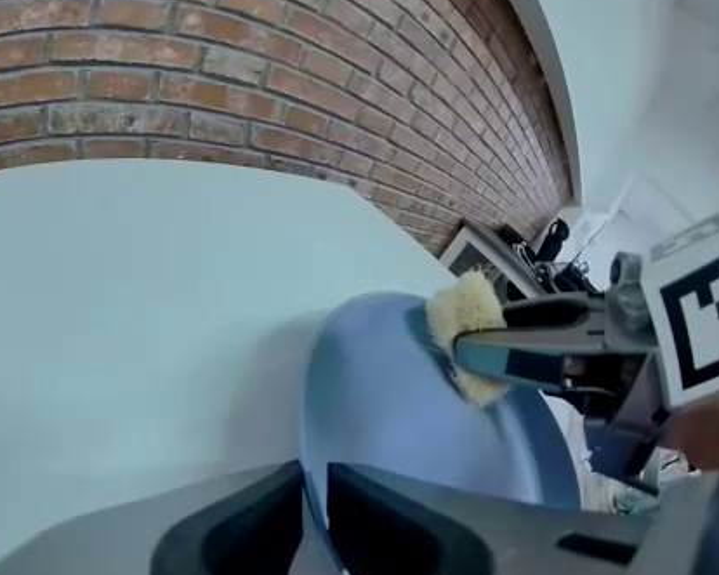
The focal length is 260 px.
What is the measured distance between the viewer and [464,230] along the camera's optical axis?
4.281ft

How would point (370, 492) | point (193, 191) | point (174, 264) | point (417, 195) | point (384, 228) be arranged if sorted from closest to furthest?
point (370, 492)
point (174, 264)
point (193, 191)
point (384, 228)
point (417, 195)

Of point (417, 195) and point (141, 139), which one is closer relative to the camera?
point (141, 139)

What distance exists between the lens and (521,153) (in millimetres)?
1210

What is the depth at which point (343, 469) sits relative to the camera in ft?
0.281

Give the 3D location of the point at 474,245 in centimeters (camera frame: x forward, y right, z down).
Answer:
(127.8, 55.8, -20.9)

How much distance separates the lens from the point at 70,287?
4.56 inches

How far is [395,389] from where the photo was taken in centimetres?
16.8

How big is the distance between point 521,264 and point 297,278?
4.037ft

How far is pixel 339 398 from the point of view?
14.1 centimetres

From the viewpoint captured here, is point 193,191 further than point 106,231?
Yes

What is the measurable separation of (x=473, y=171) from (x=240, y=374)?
1.201 metres

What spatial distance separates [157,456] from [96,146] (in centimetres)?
52.4

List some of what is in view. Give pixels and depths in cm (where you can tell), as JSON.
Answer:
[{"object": "round blue plate", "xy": [391, 412], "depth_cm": 15.6}, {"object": "white bench", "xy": [72, 290], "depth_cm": 11.5}, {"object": "red brick wall", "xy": [106, 47]}]

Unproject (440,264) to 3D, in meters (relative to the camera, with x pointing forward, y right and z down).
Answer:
(0.477, 0.144, -0.042)

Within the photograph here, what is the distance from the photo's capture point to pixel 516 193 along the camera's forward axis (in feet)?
4.917

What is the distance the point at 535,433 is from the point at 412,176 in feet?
2.741

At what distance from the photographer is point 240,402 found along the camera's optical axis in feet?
0.419
